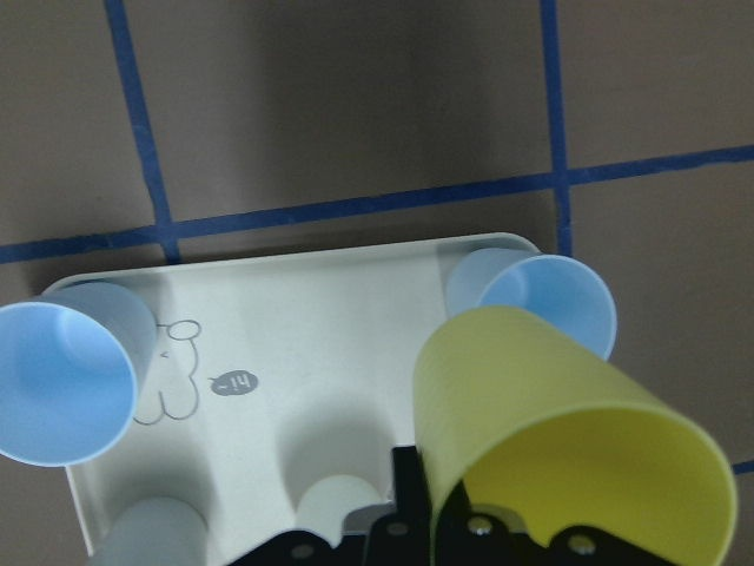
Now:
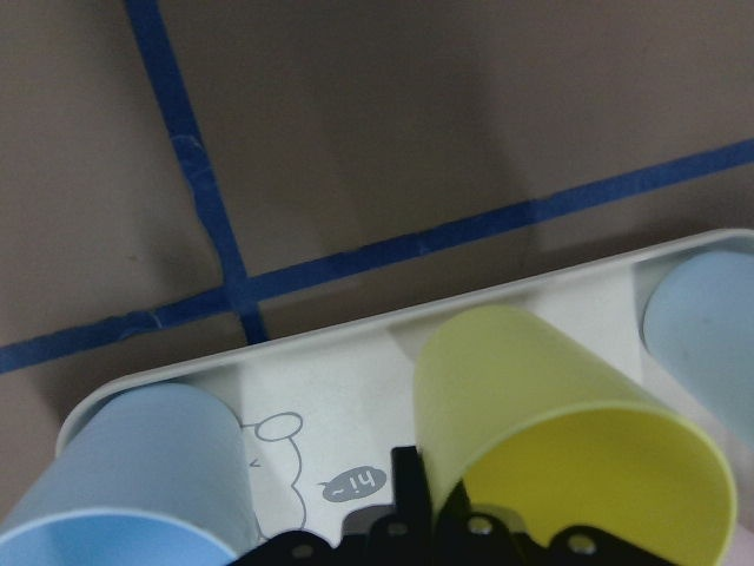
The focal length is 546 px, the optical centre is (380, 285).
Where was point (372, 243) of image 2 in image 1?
[257, 211]
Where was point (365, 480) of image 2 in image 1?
[243, 381]
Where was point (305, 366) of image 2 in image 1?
[204, 288]
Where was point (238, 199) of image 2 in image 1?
[171, 170]
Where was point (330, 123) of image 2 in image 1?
[234, 130]
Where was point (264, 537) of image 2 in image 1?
[164, 412]
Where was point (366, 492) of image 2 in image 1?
[243, 391]
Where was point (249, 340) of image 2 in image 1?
[169, 262]
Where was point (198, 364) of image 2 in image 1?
[131, 273]
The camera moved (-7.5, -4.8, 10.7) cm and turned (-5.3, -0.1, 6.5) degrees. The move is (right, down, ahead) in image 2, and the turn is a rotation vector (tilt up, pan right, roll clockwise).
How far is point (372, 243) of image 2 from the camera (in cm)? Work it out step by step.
In image 1: (257, 211)
Lens distortion: small
With the camera's turn undone = (257, 211) rotated by (5.3, 0.1, -6.5) degrees = (245, 174)
Parallax in x = 245 - 372 = -127 px
Pixels from centre = 245 - 380 = -135 px
Depth = (focal length * move right - pixels from centre * move ahead) / parallax = (546 * (-7.5) - (-135) * 10.7) / (-127) = (-4095 - (-1444.5)) / (-127) = -2650.5 / (-127) = 20.9 cm
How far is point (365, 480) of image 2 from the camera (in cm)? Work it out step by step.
In image 1: (243, 381)
Lens distortion: small
With the camera's turn undone = (243, 381) rotated by (5.3, 0.1, -6.5) degrees = (255, 344)
Parallax in y = 344 - 480 = -136 px
Pixels from centre = 344 - 285 = 59 px
Depth = (focal length * move down - pixels from centre * move ahead) / parallax = (546 * (-4.8) - 59 * 10.7) / (-136) = (-2620.8 - 631.3) / (-136) = -3252.1 / (-136) = 23.9 cm
